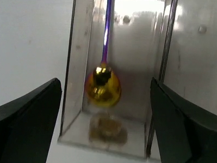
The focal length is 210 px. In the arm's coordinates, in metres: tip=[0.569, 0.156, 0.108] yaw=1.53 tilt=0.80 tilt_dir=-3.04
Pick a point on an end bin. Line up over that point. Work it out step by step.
End bin: at (128, 7)
Spot straight below the gripper: (120, 67)
Error right in the picture: about 0.007 m
Error up in the picture: about 0.063 m
Picture right, in the arm's axes = (cos(yaw), sin(yaw)) = (cos(1.53), sin(1.53)) = (0.041, 0.999)
Picture up, in the arm's axes = (-sin(yaw), cos(yaw)) = (-0.999, 0.041)
Move = error right * picture right + error up * picture up = 0.007 * (0.041, 0.999) + 0.063 * (-0.999, 0.041) = (-0.063, 0.010) m
Target = tip + move = (0.569, 0.156) + (-0.063, 0.010) = (0.506, 0.166) m
Distance to move = sqrt((-0.063)^2 + 0.010^2) = 0.064 m
Already lined up (within 0.02 m)? 0.064 >= 0.02, so no
